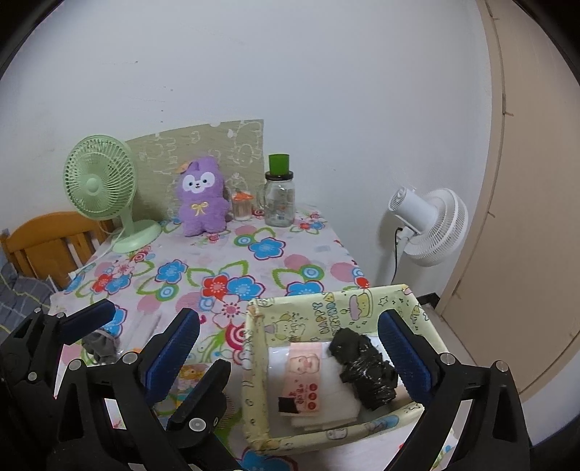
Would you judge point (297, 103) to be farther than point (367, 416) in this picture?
Yes

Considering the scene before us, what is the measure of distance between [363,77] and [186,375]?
0.837 m

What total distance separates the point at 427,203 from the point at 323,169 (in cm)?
36.0

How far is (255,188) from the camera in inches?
26.37

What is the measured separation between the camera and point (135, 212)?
2.020 ft

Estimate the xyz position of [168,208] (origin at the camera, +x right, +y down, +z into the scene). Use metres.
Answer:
(-0.388, -0.129, 0.640)

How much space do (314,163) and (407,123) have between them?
15.26 inches

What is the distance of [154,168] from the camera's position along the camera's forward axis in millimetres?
564

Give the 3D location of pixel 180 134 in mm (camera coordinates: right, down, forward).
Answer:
(-313, -331, 534)

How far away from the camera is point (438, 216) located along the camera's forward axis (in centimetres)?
59.8

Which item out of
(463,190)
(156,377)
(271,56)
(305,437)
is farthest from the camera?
(463,190)

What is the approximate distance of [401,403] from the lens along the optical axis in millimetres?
184

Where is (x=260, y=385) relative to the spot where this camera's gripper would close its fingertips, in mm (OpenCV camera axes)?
(-26, 89, 46)

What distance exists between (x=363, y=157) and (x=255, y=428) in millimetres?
751

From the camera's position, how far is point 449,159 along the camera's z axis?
0.709 m

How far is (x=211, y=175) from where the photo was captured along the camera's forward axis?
1.822 ft

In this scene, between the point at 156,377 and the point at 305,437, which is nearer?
the point at 156,377

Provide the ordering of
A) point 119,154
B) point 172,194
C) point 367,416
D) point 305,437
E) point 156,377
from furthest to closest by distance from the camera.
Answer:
point 172,194 → point 119,154 → point 367,416 → point 305,437 → point 156,377

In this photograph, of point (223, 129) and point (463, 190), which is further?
point (463, 190)

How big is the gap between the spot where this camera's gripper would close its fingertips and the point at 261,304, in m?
0.109

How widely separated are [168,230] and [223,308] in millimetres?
374

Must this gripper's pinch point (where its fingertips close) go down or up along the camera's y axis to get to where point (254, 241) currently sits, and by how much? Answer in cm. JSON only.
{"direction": "up", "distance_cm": 5.2}

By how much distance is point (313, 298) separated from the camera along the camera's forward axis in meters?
0.237

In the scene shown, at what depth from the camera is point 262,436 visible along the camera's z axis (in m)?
0.116

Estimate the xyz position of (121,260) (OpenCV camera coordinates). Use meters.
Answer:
(-0.425, 0.031, 0.456)

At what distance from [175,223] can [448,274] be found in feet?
4.609

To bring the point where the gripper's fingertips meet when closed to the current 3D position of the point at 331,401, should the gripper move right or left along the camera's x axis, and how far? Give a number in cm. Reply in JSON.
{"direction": "right", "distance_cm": 4.4}
